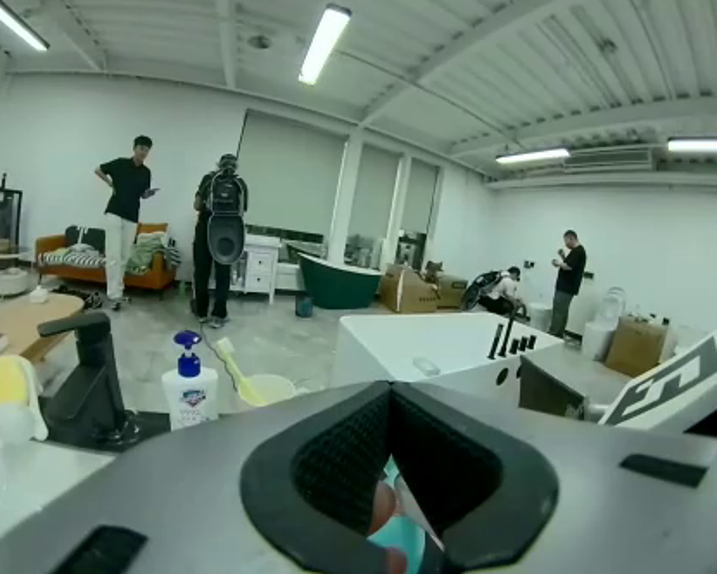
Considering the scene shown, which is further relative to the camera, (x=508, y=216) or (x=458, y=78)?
(x=508, y=216)

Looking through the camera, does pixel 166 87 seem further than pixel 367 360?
Yes

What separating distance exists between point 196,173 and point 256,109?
119.5 centimetres

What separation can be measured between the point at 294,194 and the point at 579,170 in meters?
4.249

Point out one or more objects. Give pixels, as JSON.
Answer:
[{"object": "teal bottle", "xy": [405, 557]}]

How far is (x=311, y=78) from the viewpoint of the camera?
2055mm

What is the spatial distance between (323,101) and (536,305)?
432.7 cm

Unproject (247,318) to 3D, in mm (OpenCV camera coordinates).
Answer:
(-1150, 344, 2642)

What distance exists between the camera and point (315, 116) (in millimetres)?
3288

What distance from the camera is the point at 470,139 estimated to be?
11.372ft

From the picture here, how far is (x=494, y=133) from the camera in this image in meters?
3.015

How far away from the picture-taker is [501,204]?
14.633ft

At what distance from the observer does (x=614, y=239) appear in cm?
271.6

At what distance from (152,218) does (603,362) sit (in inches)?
236.48

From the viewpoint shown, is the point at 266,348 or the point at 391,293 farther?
the point at 391,293

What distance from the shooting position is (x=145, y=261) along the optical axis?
8.216ft

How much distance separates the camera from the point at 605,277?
9.413 feet

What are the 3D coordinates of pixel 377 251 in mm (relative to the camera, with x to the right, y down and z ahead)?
(312, -585, 4255)
